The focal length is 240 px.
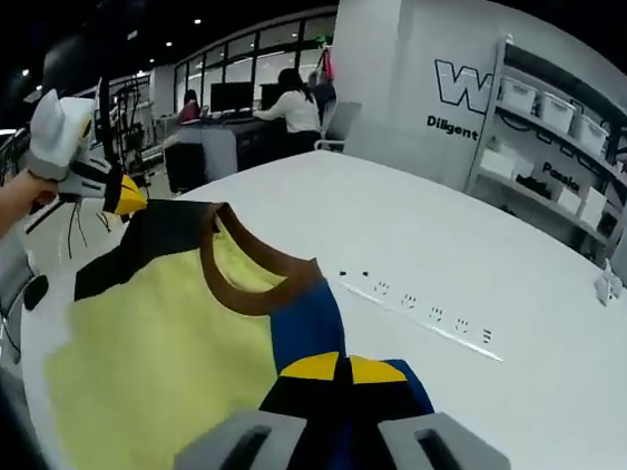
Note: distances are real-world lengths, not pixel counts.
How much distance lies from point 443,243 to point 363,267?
0.646ft

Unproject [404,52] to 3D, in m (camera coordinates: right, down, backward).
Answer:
(0.852, -1.882, -1.721)

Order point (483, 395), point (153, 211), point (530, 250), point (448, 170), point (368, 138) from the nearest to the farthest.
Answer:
point (483, 395) → point (153, 211) → point (530, 250) → point (368, 138) → point (448, 170)

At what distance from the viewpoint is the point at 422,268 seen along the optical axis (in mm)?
348

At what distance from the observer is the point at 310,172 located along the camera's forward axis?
700 mm

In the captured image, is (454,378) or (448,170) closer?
(454,378)

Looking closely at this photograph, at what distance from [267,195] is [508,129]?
2.31m

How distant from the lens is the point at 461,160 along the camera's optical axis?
6.295 feet

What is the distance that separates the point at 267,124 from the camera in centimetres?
196.7

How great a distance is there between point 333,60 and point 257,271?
8.530 ft

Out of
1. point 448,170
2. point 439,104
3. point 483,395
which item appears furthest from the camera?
point 448,170

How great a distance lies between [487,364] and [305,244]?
1.077ft

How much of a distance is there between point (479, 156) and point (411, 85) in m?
1.11

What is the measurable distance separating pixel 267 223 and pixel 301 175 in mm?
281

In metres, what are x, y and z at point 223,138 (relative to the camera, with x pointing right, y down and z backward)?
(-0.830, -0.871, -1.893)

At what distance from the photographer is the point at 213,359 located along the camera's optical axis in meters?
0.16

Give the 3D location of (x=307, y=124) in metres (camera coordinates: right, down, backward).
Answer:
(-0.065, -0.937, -1.833)

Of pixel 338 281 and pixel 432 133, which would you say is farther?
pixel 432 133

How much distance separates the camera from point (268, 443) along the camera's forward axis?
0.144 feet

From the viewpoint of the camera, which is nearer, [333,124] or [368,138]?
[368,138]

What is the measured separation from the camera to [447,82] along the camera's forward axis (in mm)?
1656

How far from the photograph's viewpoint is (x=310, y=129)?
1854 millimetres

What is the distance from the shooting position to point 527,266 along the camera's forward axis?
0.36 meters
